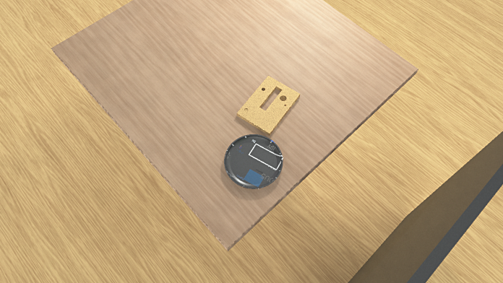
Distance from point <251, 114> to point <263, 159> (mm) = 136
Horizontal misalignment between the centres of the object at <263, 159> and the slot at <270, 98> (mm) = 200
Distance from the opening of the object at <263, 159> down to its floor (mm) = 11
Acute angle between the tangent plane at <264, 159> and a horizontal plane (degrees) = 0
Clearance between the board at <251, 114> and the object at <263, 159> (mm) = 13
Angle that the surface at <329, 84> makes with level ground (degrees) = 0
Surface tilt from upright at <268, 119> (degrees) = 90
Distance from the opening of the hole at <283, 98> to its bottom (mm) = 13
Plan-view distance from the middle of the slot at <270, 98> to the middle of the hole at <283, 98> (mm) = 35
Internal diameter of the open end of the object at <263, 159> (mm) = 149
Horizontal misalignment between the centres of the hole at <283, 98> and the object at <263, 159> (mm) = 212
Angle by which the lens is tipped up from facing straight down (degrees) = 26
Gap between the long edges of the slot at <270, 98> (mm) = 21
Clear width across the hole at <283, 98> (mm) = 20
